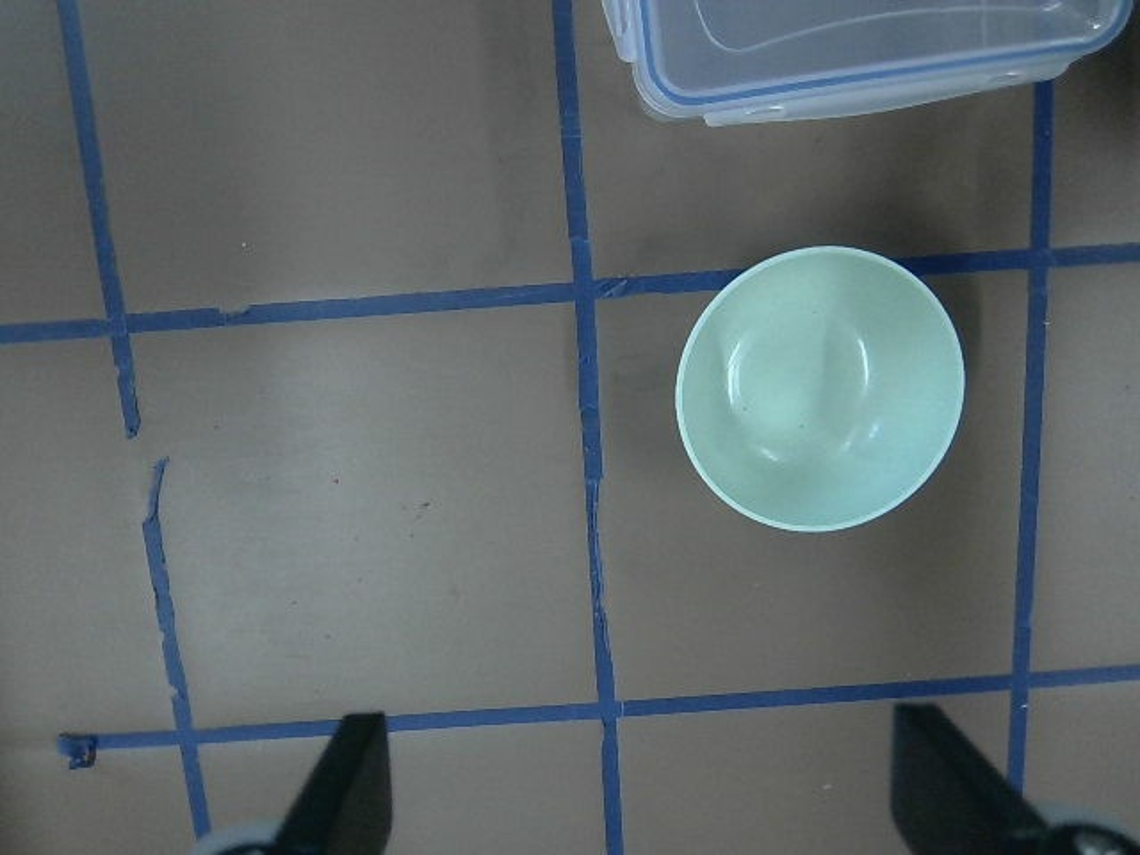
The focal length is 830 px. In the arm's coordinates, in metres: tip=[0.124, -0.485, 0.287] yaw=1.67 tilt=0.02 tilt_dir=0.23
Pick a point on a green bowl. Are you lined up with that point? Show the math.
Green bowl: at (822, 374)
Spot straight below the gripper: (595, 463)
Offset right in the picture ≈ 0.122 m
Offset up in the picture ≈ 0.046 m
Picture right, in the arm's axes = (cos(yaw), sin(yaw)) = (cos(1.67), sin(1.67)) = (-0.099, 0.995)
Picture up, in the arm's axes = (-sin(yaw), cos(yaw)) = (-0.995, -0.099)
Move = offset right * picture right + offset up * picture up = 0.122 * (-0.099, 0.995) + 0.046 * (-0.995, -0.099) = (-0.058, 0.117) m
Goal = tip + move = (0.124, -0.485) + (-0.058, 0.117) = (0.066, -0.368) m
Length of the move = sqrt((-0.058)^2 + 0.117^2) = 0.131 m
Lined up (within 0.02 m)? 0.131 >= 0.02, so no
